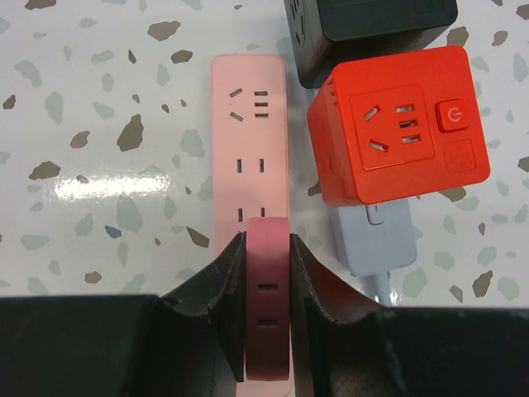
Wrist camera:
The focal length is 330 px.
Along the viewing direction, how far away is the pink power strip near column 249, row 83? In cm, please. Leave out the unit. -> 18.6
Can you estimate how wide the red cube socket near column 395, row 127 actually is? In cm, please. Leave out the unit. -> 7.7
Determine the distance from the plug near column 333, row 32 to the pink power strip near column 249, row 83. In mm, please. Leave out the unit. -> 67
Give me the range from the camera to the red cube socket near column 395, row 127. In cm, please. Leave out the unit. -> 13.1
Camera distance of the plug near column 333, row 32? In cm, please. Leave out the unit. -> 13.0
